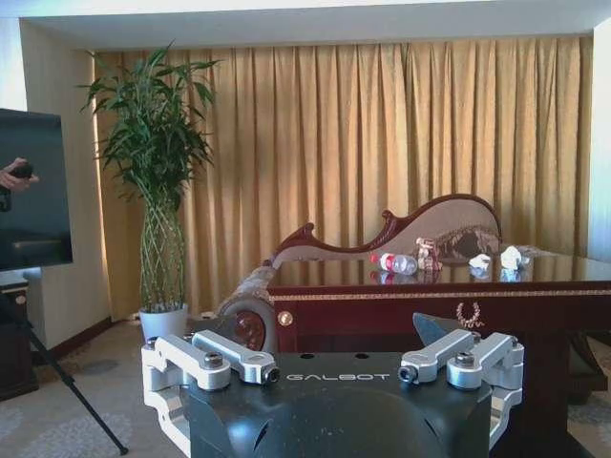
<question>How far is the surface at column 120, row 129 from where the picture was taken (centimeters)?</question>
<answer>It's 251.4 centimeters away.</answer>
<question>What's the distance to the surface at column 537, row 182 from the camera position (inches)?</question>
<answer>Somewhere near 126.1 inches.</answer>
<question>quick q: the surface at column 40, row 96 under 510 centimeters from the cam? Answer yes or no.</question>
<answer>Yes</answer>
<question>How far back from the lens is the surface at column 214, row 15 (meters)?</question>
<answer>It's about 2.418 meters away.</answer>
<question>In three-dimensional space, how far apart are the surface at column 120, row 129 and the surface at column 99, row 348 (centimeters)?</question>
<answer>My estimate is 162.2 centimeters.</answer>
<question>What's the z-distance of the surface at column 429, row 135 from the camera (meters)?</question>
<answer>That's 3.197 meters.</answer>
